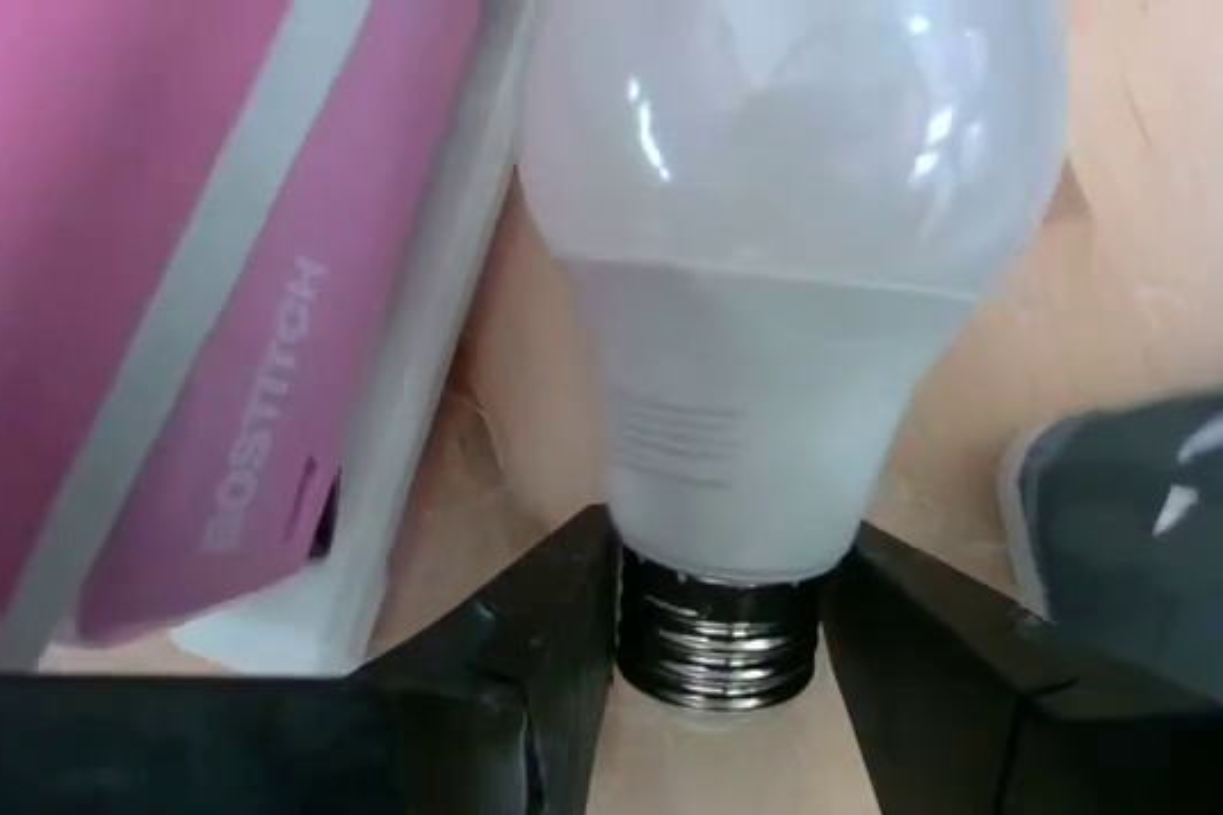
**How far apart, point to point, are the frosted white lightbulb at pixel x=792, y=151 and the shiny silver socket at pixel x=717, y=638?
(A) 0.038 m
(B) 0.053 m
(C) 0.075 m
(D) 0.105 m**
(B)

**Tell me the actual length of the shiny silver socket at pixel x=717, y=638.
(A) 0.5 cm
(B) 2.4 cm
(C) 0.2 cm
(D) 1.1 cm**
(B)

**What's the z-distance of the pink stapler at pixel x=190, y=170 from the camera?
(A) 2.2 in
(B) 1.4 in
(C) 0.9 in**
(A)

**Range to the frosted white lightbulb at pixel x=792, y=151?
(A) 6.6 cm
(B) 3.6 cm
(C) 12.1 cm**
(A)

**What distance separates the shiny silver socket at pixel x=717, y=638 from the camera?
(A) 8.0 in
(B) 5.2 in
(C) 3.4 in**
(C)

